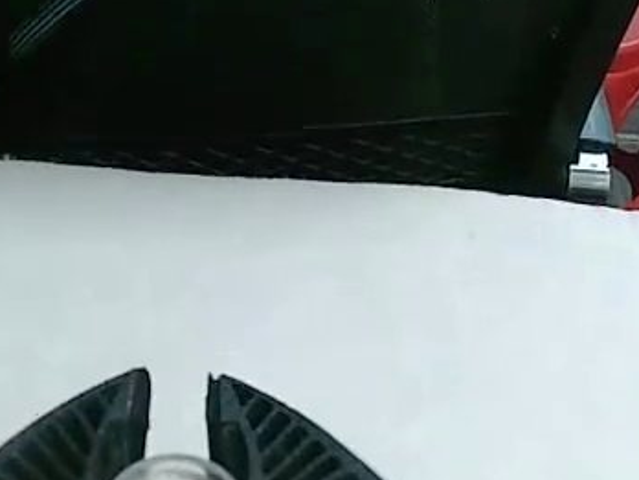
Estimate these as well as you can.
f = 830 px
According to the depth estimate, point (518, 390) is 12.5 inches from the camera.
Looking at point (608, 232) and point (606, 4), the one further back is point (606, 4).
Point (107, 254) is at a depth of 15.2 inches.
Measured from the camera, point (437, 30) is 20.3 inches away.
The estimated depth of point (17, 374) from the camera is 12.7 inches.
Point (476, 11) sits 20.1 inches from the camera.
